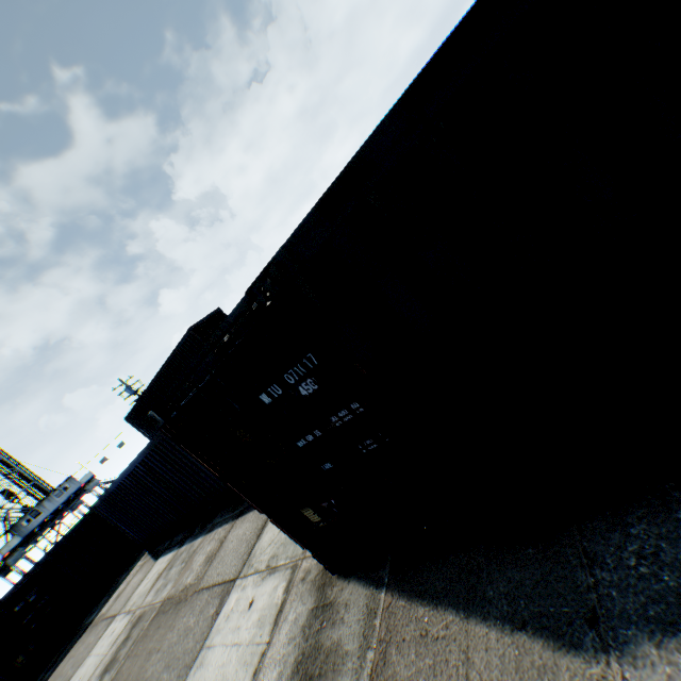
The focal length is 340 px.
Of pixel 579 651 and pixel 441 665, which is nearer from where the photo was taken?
pixel 579 651

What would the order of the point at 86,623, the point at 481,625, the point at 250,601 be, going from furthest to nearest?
the point at 86,623, the point at 250,601, the point at 481,625

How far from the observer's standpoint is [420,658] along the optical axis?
108 inches

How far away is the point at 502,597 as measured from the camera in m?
2.62

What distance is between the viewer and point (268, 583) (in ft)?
17.5

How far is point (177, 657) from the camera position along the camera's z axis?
19.0 ft

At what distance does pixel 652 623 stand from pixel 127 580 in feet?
56.4

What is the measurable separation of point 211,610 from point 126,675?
2.81 m

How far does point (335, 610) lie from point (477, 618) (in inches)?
72.9

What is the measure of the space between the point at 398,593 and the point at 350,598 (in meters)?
0.73

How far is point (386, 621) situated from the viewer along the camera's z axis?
10.6 feet

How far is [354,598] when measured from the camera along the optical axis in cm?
375

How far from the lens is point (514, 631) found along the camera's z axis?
2.40m

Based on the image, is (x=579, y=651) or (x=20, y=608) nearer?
(x=579, y=651)

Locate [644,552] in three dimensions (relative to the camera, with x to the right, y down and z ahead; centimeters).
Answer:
(195, 136, 218)

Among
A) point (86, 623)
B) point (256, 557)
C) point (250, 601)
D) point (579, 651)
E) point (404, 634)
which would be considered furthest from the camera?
point (86, 623)

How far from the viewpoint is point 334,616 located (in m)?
3.78

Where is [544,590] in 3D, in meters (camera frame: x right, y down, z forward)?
(1.47, 1.79, 2.45)

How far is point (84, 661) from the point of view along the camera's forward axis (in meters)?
9.69

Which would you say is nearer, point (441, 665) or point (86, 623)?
point (441, 665)

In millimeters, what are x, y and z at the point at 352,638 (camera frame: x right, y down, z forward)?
(121, 2962, 3379)

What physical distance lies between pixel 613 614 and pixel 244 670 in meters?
4.35

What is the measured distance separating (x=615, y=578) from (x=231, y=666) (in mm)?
4832
